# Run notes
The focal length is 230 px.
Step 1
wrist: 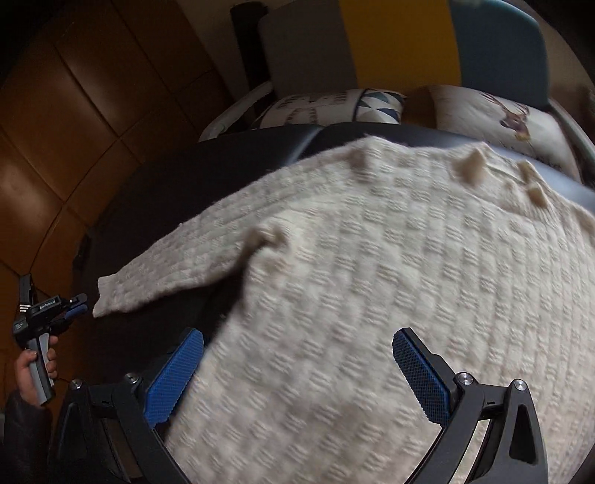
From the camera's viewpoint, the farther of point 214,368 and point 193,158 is point 193,158.
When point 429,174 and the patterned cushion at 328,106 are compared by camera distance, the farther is the patterned cushion at 328,106.
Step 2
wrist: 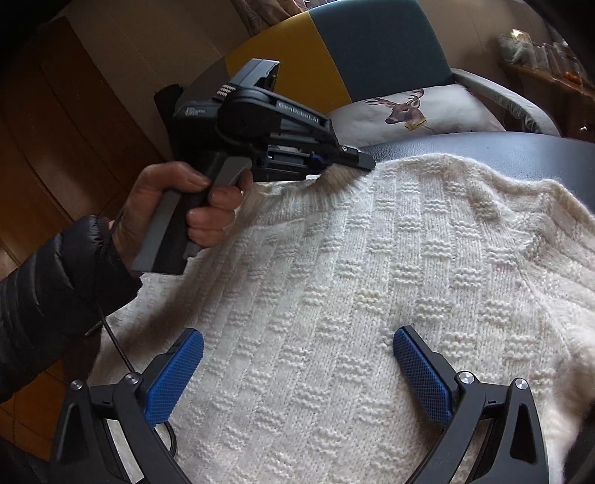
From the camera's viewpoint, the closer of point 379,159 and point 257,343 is point 257,343.
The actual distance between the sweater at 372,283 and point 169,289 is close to 0.215 m.
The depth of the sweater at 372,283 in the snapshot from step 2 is 0.129 m.
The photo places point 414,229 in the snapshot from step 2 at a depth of 0.136 m.
